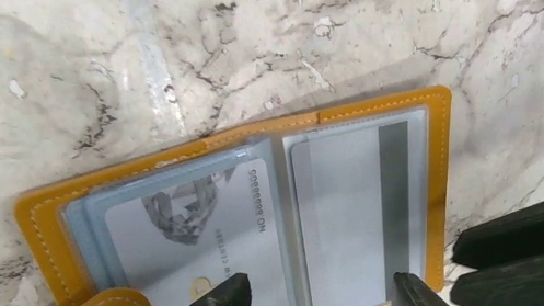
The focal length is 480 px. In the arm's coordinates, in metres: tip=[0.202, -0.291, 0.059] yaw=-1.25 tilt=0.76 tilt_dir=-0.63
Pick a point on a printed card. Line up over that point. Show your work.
Printed card: at (182, 228)
Where the gripper would land: (260, 237)
Gap right in the image ~ -0.028 m
Gap up in the image ~ 0.012 m
Image right, in the arm's axes = (cos(yaw), sin(yaw)) = (cos(-1.25), sin(-1.25)) = (0.315, -0.949)
Image up, in the arm's axes = (-sin(yaw), cos(yaw)) = (0.949, 0.315)
Move = gap right * image right + gap up * image up = -0.028 * (0.315, -0.949) + 0.012 * (0.949, 0.315) = (0.003, 0.030) m
Goal = tip + move = (0.202, -0.291) + (0.003, 0.030) = (0.205, -0.261) m
Length of the move = sqrt(0.003**2 + 0.030**2) = 0.030 m
Lined up before the move (within 0.02 m)? 0.030 >= 0.02, so no
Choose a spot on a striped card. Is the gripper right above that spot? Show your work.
Striped card: at (346, 212)
Where the gripper would land: (260, 237)
Gap right in the image ~ 0.041 m
Gap up in the image ~ -0.002 m
Image right, in the arm's axes = (cos(yaw), sin(yaw)) = (cos(-1.25), sin(-1.25)) = (0.315, -0.949)
Image up, in the arm's axes = (-sin(yaw), cos(yaw)) = (0.949, 0.315)
Move = gap right * image right + gap up * image up = 0.041 * (0.315, -0.949) + (-0.002) * (0.949, 0.315) = (0.011, -0.040) m
Goal = tip + move = (0.202, -0.291) + (0.011, -0.040) = (0.213, -0.331) m
Length of the move = sqrt(0.011**2 + (-0.040)**2) = 0.041 m
Lined up (within 0.02 m)? 0.041 >= 0.02, so no
